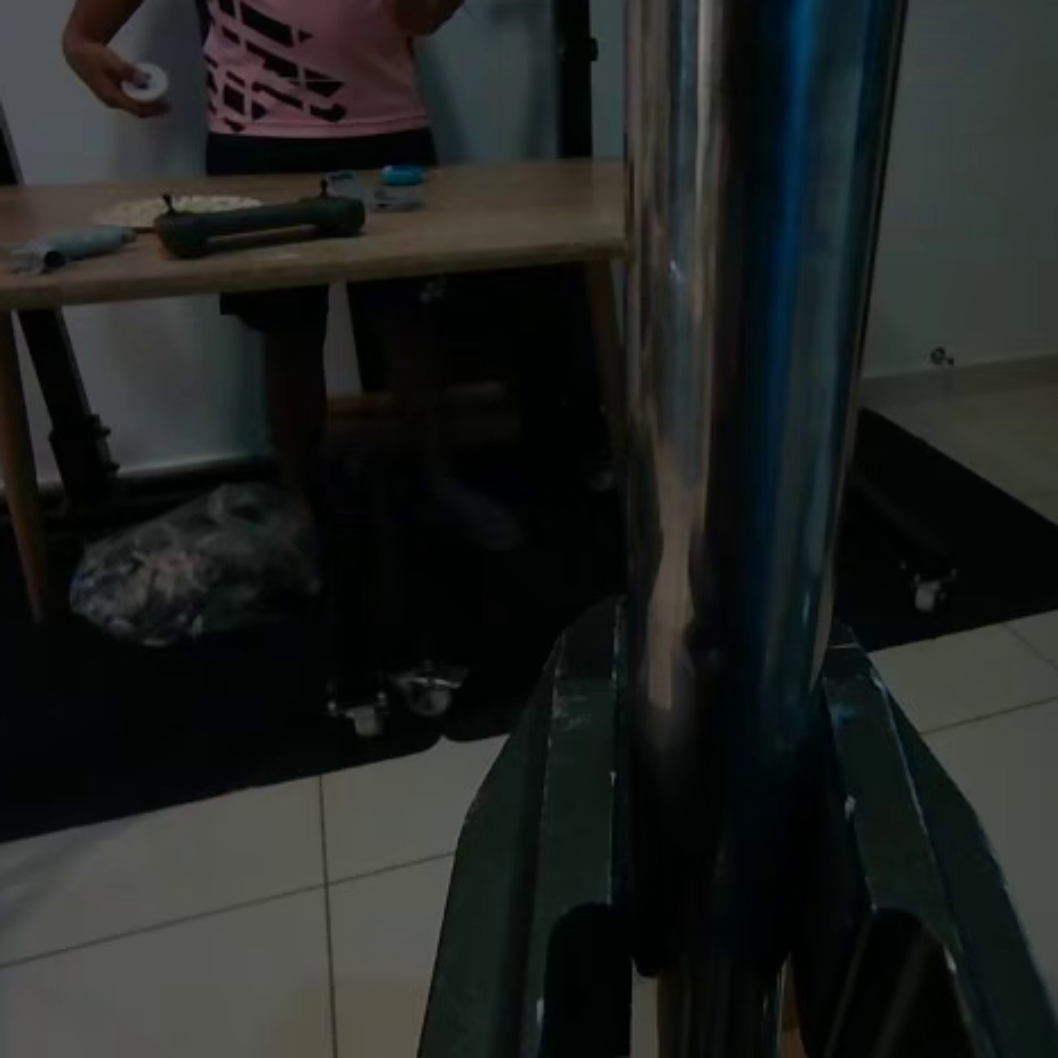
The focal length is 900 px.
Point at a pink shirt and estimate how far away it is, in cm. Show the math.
Location: (306, 50)
Edge pixels: (205, 54), (411, 54)
Apparent span = 411 - 205 = 206 px
True span: about 27.4 cm
Depth = focal length * true span / apparent span = 900 * 27.4 / 206 = 119.7 cm
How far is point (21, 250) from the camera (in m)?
0.782
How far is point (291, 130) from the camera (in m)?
1.233
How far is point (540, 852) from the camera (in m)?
0.066
